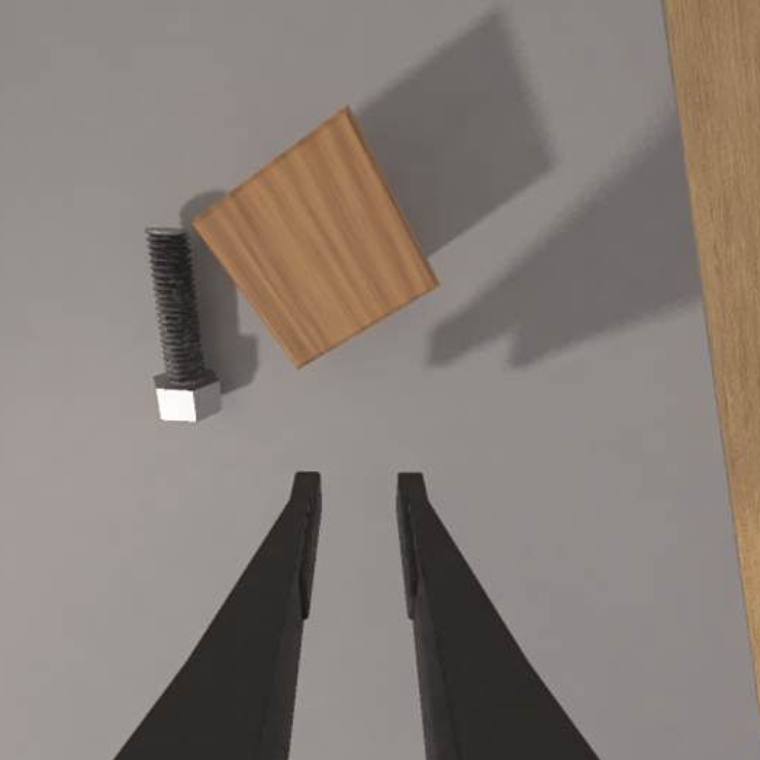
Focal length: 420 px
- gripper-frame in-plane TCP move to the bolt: Left by 5.3 cm, then up by 3.6 cm.
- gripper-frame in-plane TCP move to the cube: Left by 0.8 cm, then up by 6.4 cm.
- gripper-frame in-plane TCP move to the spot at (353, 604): Left by 0.3 cm, then down by 9.9 cm.
